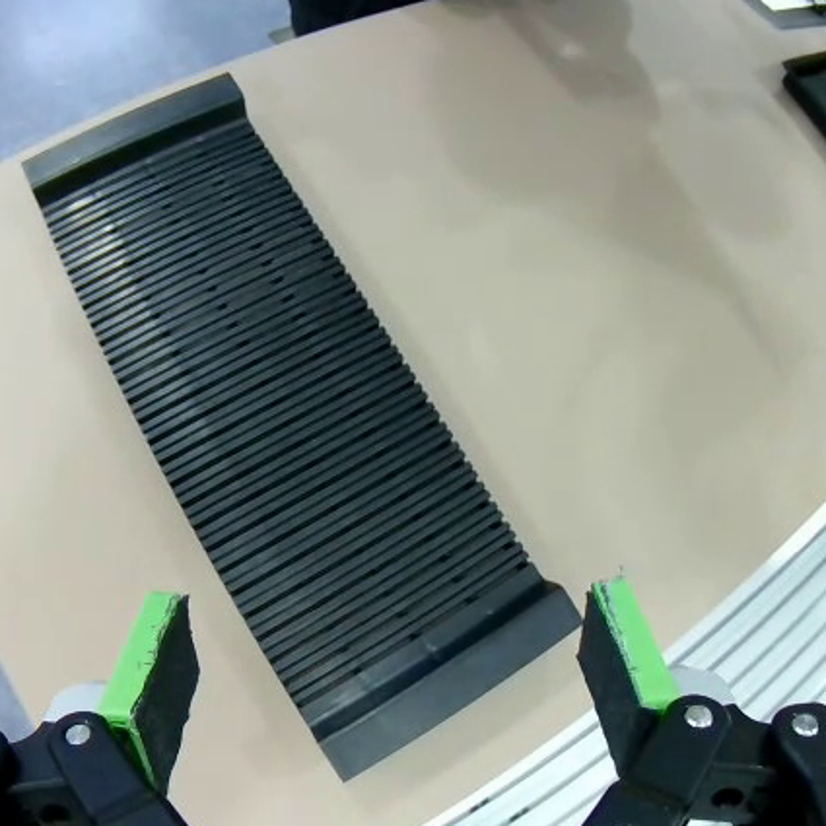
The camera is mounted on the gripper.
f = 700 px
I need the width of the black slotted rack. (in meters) 0.176
